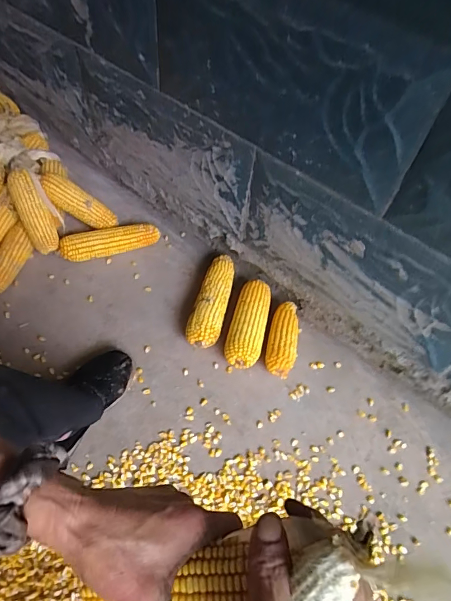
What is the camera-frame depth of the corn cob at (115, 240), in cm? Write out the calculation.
Edge pixels: (58, 251), (160, 233)
Real size parallel to the image plane ≈ 22.0 cm
Size in pixels = √((160 - 58)² + (251 - 233)²) = 104 px
Focal length ≈ 430 px
Depth = focal length × real size / size in pixels = 430 × 22.0 / 104 = 91.0 cm
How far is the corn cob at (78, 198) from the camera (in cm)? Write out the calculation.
Edge pixels: (41, 176), (111, 227)
Real size parallel to the image plane ≈ 18.3 cm
Size in pixels = √((111 - 41)² + (227 - 176)²) = 87 px
Depth = focal length × real size / size in pixels = 430 × 18.3 / 87 = 90.4 cm
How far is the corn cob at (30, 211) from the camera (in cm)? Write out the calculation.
Edge pixels: (14, 168), (52, 252)
Real size parallel to the image plane ≈ 18.8 cm
Size in pixels = √((52 - 14)² + (252 - 168)²) = 92 px
Depth = focal length × real size / size in pixels = 430 × 18.8 / 92 = 87.9 cm
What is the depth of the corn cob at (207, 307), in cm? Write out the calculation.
Edge pixels: (223, 254), (198, 346)
Real size parallel to the image plane ≈ 18.6 cm
Size in pixels = √((223 - 198)² + (346 - 254)²) = 95 px
Depth = focal length × real size / size in pixels = 430 × 18.6 / 95 = 84.2 cm
